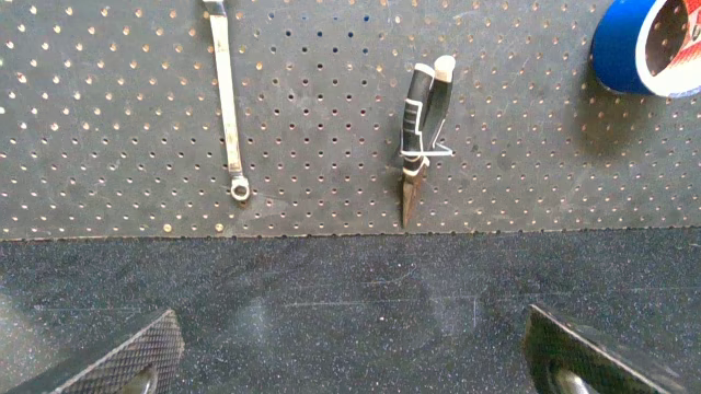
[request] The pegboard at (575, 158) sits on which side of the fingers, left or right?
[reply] To reach the pegboard at (575, 158), the hand has to go right.
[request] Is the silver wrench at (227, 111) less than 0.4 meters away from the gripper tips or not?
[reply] yes
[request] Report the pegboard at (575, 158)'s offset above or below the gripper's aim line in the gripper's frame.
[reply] For the arm to point straight at the pegboard at (575, 158), its up/down shift in the tool frame is 5.0 centimeters down.
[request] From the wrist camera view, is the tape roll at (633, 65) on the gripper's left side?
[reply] no
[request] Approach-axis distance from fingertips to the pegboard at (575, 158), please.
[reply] Counting only the direction the gripper points, the pegboard at (575, 158) is ahead of the jaw tips by 28.5 centimeters.
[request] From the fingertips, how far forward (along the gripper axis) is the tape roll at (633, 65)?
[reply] Along where the gripper points, the separation between its tips and the tape roll at (633, 65) is 24.3 centimeters.
